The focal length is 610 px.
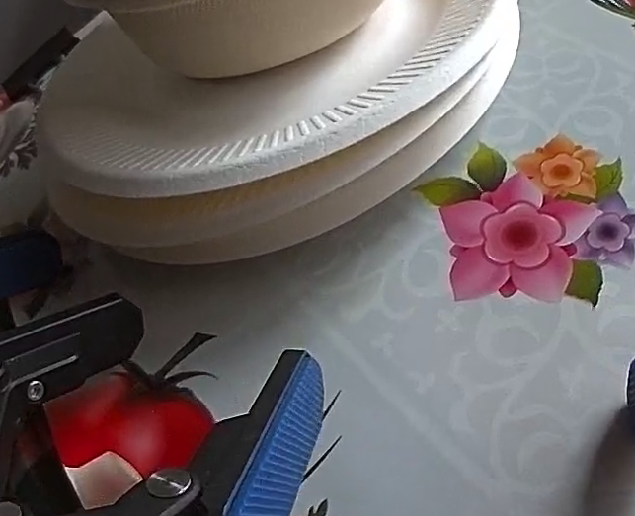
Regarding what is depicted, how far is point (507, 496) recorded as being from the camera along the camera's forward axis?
11.3 centimetres

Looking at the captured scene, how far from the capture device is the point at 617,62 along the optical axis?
0.554 feet

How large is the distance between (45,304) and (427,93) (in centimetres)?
14.1

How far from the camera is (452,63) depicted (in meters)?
0.149

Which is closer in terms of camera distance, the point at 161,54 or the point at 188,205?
the point at 188,205

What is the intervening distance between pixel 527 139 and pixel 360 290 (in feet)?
0.212

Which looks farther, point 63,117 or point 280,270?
point 63,117

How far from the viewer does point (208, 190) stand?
145 millimetres

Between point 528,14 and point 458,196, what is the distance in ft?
0.285

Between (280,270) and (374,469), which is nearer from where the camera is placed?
(374,469)

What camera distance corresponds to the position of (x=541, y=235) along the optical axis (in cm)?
14.5

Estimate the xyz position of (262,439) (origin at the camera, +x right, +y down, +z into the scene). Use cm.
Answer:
(-1.0, 3.0, 9.8)

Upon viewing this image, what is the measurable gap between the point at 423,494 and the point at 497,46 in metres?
0.119

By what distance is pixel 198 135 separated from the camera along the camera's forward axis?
17.3cm

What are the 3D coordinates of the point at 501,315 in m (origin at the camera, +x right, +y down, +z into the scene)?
(0.042, 0.014, 0.137)

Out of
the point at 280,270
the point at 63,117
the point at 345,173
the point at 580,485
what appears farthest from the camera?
the point at 63,117

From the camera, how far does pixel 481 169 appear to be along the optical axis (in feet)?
0.535

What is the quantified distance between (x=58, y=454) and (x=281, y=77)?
0.129 meters

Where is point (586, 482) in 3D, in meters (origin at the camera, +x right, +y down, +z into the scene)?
(0.052, 0.047, 0.108)

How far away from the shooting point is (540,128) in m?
0.164

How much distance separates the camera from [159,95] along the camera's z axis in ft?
0.656

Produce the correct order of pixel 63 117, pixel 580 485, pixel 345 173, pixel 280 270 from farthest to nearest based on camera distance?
pixel 63 117 > pixel 280 270 > pixel 345 173 > pixel 580 485

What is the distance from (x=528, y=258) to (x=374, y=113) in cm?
5.2
